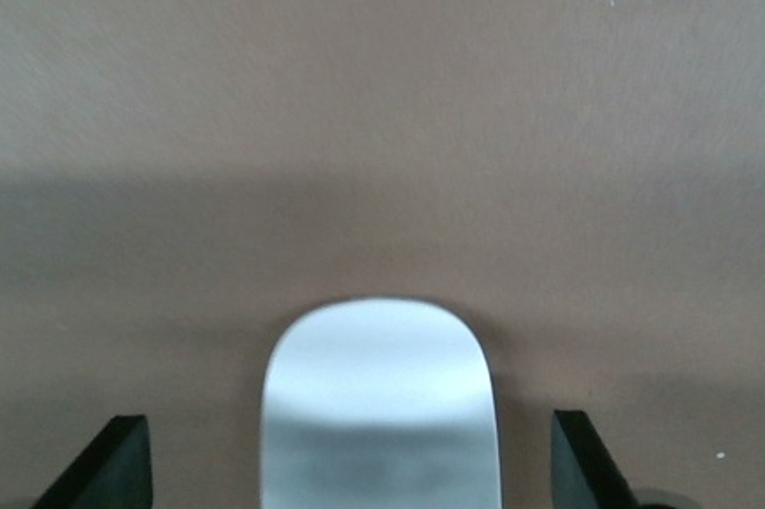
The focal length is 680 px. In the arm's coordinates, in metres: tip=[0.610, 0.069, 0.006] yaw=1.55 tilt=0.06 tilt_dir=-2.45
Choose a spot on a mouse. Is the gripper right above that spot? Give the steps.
Mouse: at (383, 439)
Spot straight below the gripper: (359, 404)
Gap right in the picture ≈ 0.006 m
Gap up in the picture ≈ -0.009 m
Picture right, in the arm's axes = (cos(yaw), sin(yaw)) = (cos(1.55), sin(1.55)) = (0.021, 1.000)
Picture up, in the arm's axes = (-sin(yaw), cos(yaw)) = (-1.000, 0.021)
Move = gap right × picture right + gap up × picture up = 0.006 × (0.021, 1.000) + (-0.009) × (-1.000, 0.021) = (0.009, 0.006) m
Goal = tip + move = (0.610, 0.069) + (0.009, 0.006) = (0.619, 0.075) m
Length of the move = √(0.009² + 0.006²) = 0.011 m
Lined up (within 0.02 m)? 0.011 < 0.02, so yes
